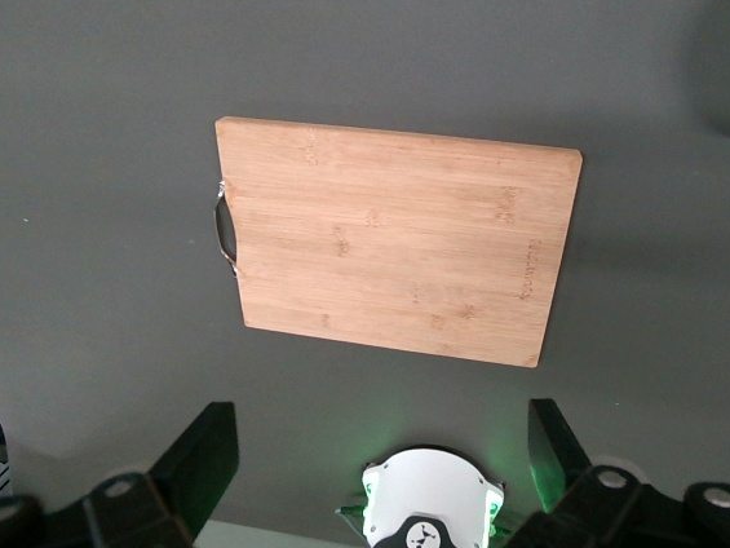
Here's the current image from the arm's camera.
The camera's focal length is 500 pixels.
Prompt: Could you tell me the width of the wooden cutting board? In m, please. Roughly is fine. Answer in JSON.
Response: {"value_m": 0.33}

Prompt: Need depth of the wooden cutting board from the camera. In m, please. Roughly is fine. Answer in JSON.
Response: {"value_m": 0.49}

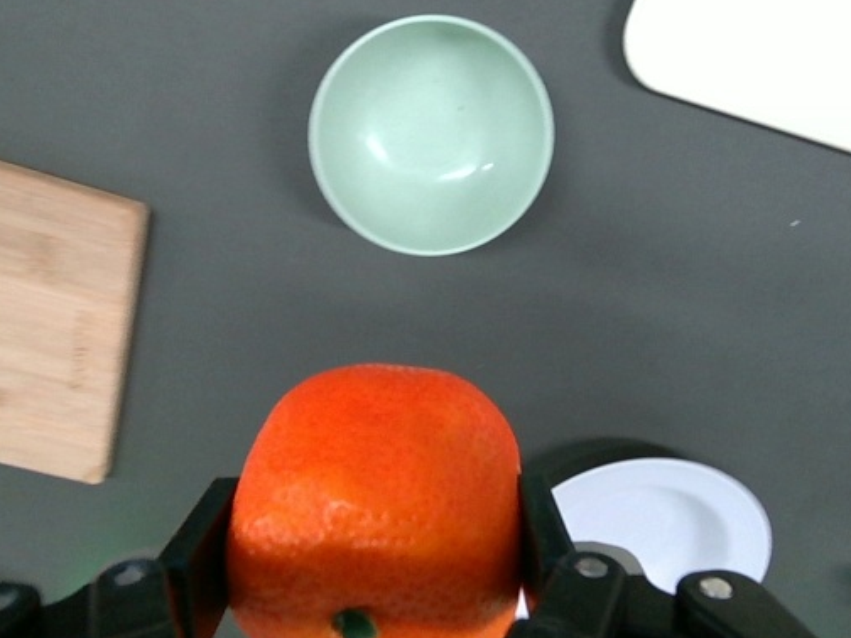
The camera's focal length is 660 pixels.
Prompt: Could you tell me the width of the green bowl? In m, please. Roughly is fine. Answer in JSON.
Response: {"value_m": 0.14}

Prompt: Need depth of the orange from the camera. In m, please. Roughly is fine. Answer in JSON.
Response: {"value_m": 0.13}

